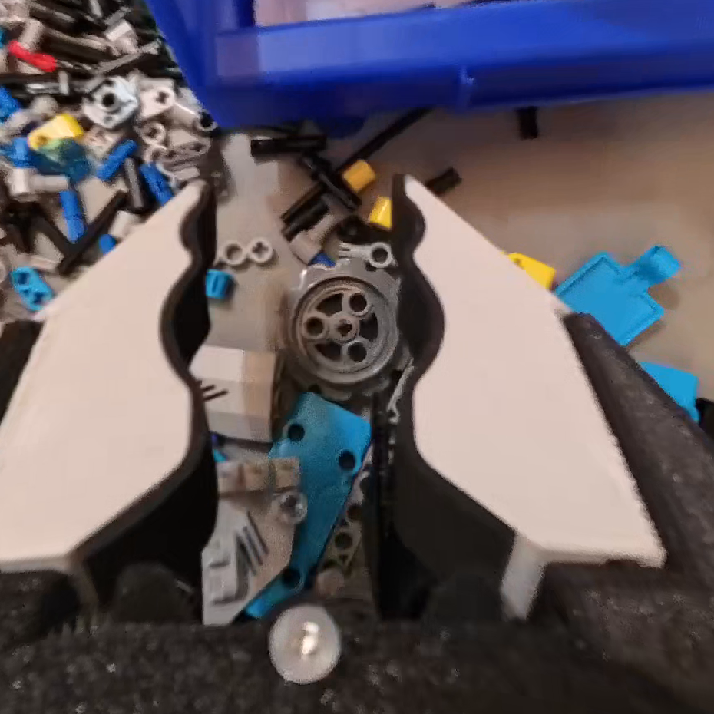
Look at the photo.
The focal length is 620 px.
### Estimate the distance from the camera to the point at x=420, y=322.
10.2cm

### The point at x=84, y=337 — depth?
8.7cm

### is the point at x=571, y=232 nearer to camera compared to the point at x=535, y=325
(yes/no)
No

